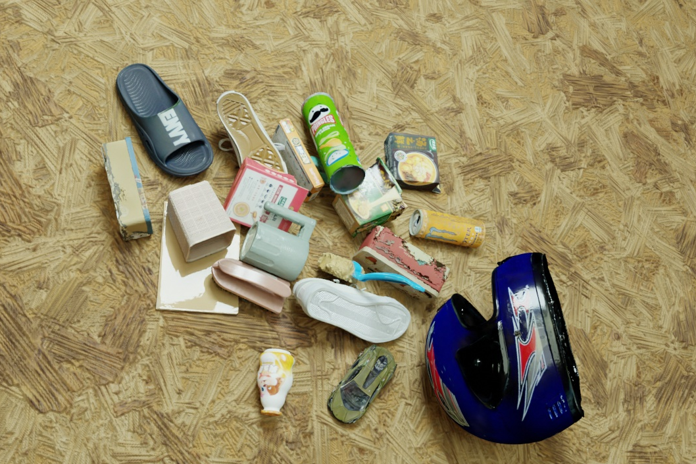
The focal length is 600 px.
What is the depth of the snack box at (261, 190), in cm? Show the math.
Edges: (233, 183), (298, 210)
True span across the view ≈ 13.2 cm
Apparent span = √((298 − 233)² + (210 − 183)²) = 70 px
Distance from the camera = focal length × true span ÷ apparent span = 600 × 13.2 ÷ 70 = 113.1 cm
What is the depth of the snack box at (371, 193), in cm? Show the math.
Edges: (341, 219), (397, 181)
True span across the view ≈ 13.3 cm
Apparent span = √((397 − 341)² + (219 − 181)²) = 68 px
Distance from the camera = focal length × true span ÷ apparent span = 600 × 13.3 ÷ 68 = 117.4 cm
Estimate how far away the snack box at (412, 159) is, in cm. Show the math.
Edges: (411, 134), (411, 189)
True span across the view ≈ 11.7 cm
Apparent span = 189 − 134 = 55 px
Distance from the camera = focal length × true span ÷ apparent span = 600 × 11.7 ÷ 55 = 127.6 cm
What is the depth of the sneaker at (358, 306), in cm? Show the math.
Edges: (292, 292), (409, 324)
True span across the view ≈ 22.5 cm
Apparent span = √((409 − 292)² + (324 − 292)²) = 121 px
Distance from the camera = focal length × true span ÷ apparent span = 600 × 22.5 ÷ 121 = 111.6 cm
